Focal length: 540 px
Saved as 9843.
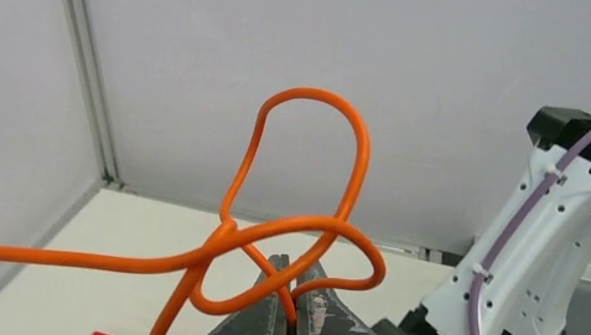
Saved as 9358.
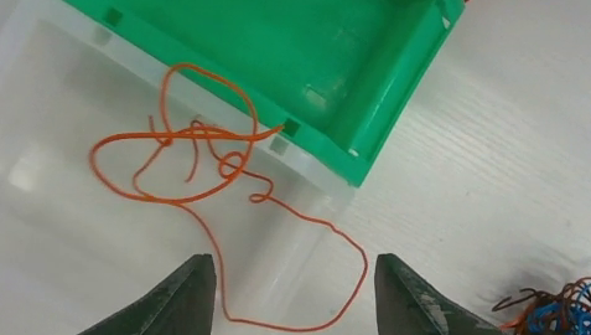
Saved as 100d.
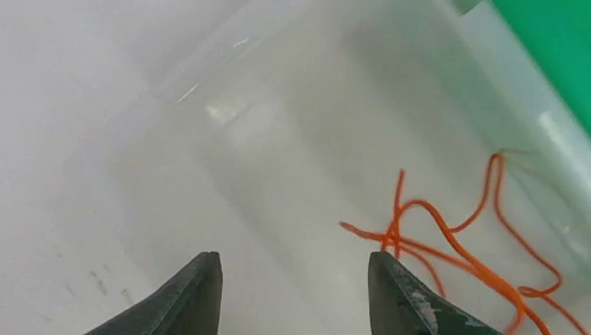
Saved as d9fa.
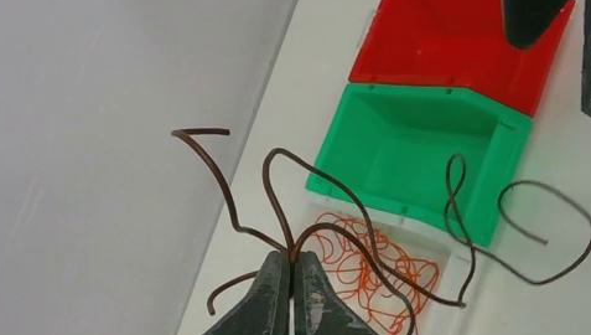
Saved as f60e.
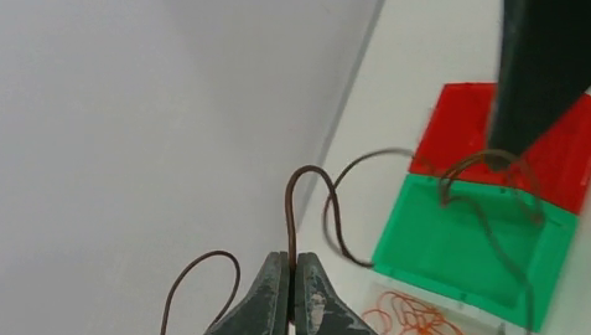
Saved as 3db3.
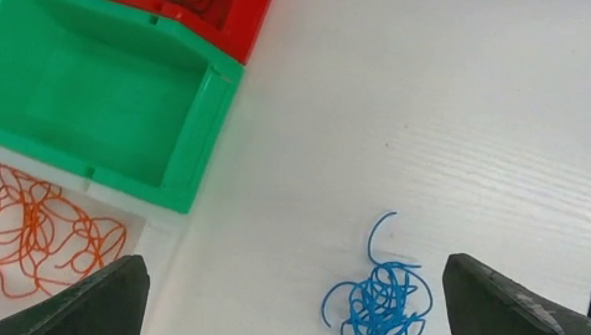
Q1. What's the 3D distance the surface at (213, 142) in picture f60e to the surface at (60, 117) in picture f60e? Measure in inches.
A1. 8.1 inches.

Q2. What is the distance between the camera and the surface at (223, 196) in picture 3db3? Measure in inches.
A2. 16.6 inches.

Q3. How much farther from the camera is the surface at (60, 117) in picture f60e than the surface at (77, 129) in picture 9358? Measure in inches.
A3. 12.5 inches.

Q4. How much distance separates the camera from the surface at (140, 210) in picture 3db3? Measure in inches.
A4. 14.5 inches.

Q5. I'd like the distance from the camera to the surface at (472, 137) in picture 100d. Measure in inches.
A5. 8.4 inches.

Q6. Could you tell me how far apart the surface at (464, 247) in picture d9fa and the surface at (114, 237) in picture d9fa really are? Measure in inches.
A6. 16.9 inches.

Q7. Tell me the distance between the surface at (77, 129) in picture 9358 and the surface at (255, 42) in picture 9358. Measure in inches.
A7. 4.4 inches.

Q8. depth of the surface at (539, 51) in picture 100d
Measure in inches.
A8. 5.3 inches.

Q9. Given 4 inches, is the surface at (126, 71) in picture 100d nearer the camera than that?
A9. No.

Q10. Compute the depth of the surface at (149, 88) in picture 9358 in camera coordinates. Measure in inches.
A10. 12.0 inches.

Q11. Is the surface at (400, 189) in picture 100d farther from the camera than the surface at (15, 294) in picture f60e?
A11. No.

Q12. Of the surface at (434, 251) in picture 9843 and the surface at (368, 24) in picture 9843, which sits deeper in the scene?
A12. The surface at (434, 251) in picture 9843.

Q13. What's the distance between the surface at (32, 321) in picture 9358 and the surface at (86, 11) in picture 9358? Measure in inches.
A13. 7.1 inches.

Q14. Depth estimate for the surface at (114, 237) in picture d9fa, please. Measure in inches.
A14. 26.2 inches.

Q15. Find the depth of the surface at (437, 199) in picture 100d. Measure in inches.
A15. 8.6 inches.

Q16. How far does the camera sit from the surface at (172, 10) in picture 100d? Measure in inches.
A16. 9.0 inches.

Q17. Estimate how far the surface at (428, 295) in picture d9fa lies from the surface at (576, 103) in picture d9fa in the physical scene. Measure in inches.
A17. 8.4 inches.

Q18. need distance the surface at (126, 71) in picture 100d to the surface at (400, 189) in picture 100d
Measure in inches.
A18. 5.0 inches.

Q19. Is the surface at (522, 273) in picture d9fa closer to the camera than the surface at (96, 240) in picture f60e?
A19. Yes.

